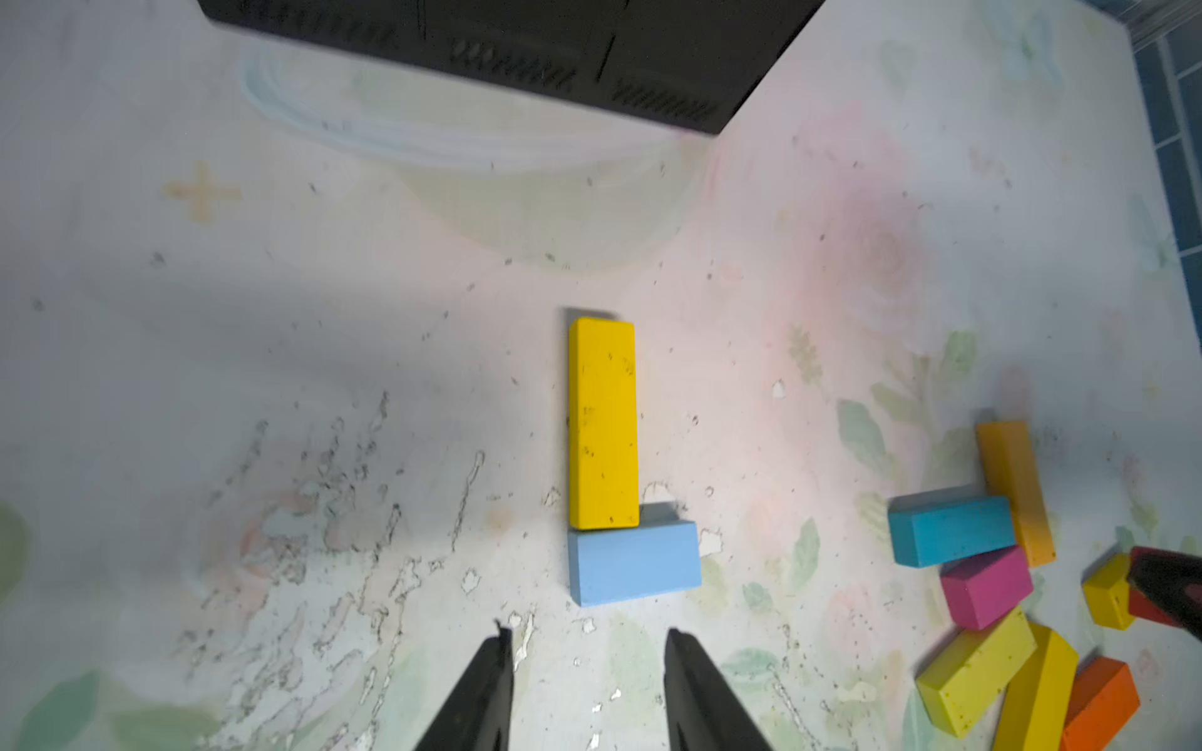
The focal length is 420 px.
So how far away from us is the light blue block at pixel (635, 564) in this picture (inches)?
It's roughly 7.3 inches from the lens.
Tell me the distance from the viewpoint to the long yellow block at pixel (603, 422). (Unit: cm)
Depth: 19.2 centimeters.
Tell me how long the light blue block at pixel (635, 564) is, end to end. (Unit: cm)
It's about 6.1 centimeters long.
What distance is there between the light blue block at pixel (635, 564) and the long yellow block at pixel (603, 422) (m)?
Around 0.060 meters.
